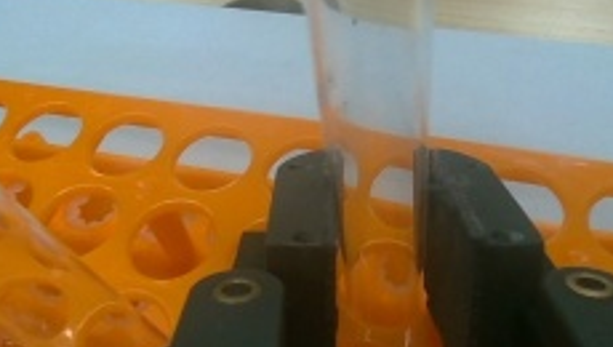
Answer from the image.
<question>How far off is point (297,9) from whoever took this picture?
A) 13.6 cm
B) 28.5 cm</question>
<answer>B)</answer>
<question>How far off is point (529,278) from whoever took this picture?
A) 15.3 cm
B) 32.1 cm
C) 7.3 cm</question>
<answer>C)</answer>
<question>How far off is point (302,292) from whoever took this picture?
A) 7.6 cm
B) 13.5 cm</question>
<answer>A)</answer>
<question>How far off is point (587,270) from whoever took this picture?
A) 15.4 cm
B) 10.6 cm
C) 7.3 cm</question>
<answer>C)</answer>
<question>How far off is point (209,102) from whoever took this picture?
A) 32.1 cm
B) 47.0 cm
C) 21.9 cm</question>
<answer>C)</answer>
<question>How far off is point (497,310) from whoever took this picture?
A) 7.4 cm
B) 14.2 cm</question>
<answer>A)</answer>
